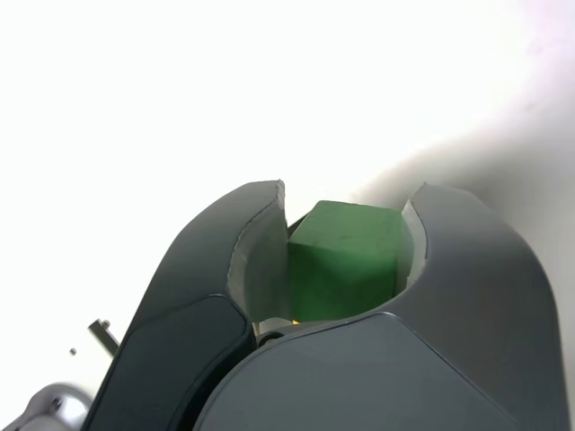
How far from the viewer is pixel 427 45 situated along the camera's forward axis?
241 millimetres

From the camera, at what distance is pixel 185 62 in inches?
11.15

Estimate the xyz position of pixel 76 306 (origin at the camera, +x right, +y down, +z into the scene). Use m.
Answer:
(-0.221, 0.097, 0.370)

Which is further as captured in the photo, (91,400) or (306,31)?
(91,400)

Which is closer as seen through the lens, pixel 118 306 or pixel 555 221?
pixel 555 221

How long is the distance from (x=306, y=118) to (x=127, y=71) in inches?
6.33

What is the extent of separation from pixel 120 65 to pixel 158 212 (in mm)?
129

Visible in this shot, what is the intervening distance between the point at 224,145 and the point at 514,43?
21.8 cm

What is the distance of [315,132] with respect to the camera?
0.272 m

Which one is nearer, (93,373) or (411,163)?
(411,163)

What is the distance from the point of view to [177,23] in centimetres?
27.8

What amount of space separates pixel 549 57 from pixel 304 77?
16.2 centimetres

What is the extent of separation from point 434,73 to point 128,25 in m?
0.245

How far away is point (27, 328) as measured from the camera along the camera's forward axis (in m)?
0.395

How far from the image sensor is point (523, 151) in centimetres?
24.1

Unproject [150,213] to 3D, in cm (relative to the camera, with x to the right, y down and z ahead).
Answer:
(-12.4, -0.3, 32.3)

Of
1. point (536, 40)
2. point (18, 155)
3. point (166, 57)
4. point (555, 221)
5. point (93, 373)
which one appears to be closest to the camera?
point (536, 40)

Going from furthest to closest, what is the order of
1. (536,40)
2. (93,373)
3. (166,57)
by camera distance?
(93,373) → (166,57) → (536,40)

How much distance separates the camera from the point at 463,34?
0.768 ft

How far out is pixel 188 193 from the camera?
0.309m

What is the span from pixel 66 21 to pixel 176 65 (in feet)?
0.359

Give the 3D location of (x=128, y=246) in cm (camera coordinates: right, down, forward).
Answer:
(-15.0, 2.9, 33.7)

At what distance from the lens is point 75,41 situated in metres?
0.302
